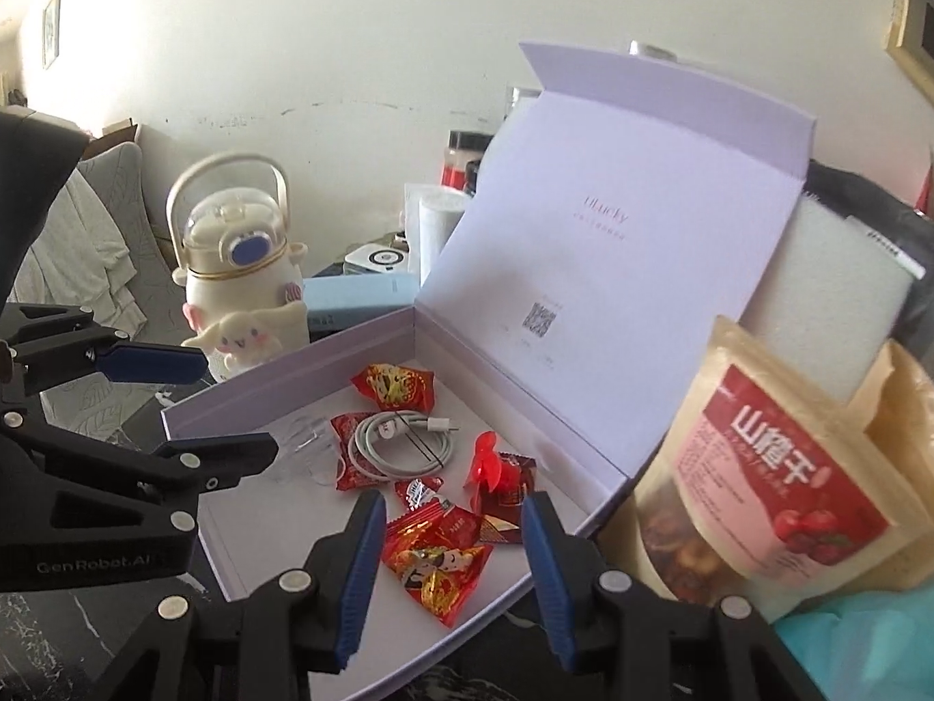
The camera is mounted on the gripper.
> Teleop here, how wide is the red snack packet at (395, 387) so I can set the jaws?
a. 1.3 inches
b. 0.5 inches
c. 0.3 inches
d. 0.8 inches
a
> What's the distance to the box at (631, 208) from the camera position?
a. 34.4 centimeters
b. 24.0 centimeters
b
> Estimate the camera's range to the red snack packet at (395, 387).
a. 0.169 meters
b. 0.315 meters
b
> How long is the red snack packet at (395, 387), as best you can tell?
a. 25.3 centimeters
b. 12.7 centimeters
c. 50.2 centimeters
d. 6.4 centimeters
d
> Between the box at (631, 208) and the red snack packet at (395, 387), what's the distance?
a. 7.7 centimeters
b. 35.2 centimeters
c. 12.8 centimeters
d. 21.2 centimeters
d
